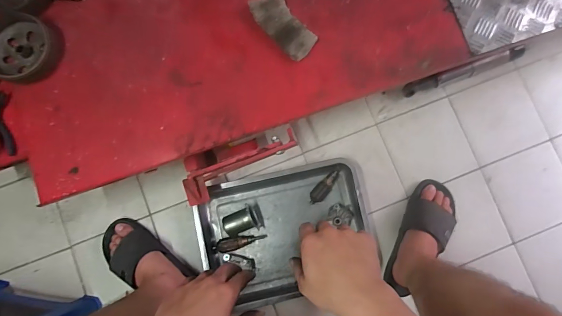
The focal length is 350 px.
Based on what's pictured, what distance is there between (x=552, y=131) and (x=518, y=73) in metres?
0.177

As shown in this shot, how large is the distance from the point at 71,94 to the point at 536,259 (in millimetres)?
1150

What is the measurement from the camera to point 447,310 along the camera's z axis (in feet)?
1.504

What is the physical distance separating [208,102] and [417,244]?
21.22 inches

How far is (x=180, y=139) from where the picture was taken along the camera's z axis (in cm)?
71.7

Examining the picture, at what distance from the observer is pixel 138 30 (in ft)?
2.590

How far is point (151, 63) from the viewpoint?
0.779m

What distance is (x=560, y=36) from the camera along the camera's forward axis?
883 mm

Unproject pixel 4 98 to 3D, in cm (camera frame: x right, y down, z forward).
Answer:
(-56.8, -12.1, 79.0)

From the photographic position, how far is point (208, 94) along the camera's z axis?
73.4 cm

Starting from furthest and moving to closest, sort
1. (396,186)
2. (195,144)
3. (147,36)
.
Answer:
1. (396,186)
2. (147,36)
3. (195,144)

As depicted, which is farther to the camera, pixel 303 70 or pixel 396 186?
pixel 396 186

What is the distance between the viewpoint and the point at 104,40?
0.802m

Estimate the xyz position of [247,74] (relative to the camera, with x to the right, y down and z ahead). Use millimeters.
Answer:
(-66, -170, 740)

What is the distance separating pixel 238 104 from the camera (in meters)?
0.727

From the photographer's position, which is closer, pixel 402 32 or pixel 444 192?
pixel 402 32

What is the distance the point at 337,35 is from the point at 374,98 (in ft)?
0.701

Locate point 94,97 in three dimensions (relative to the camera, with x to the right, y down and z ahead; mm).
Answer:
(-392, -127, 794)

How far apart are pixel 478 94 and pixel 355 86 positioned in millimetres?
424

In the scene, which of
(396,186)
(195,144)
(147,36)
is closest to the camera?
(195,144)

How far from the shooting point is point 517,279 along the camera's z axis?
81.8cm

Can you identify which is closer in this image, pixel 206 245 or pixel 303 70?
pixel 303 70

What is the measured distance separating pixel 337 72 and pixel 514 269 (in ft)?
2.155
